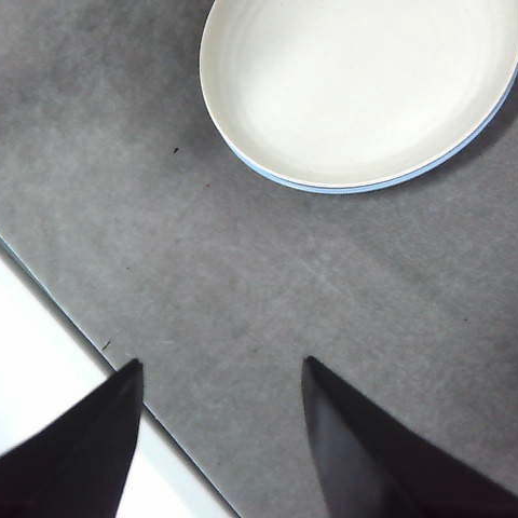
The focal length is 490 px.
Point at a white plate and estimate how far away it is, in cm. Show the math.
Position in the image: (357, 87)
Opposite edges: (203, 97), (506, 97)
Span in the image = 506 - 203 = 303 px
True span ≈ 18.8 cm
Distance from the camera = focal length * true span / span in the image = 490 * 18.8 / 303 = 30.4 cm
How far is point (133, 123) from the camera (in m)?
0.399
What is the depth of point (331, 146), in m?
0.326
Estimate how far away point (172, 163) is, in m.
0.378
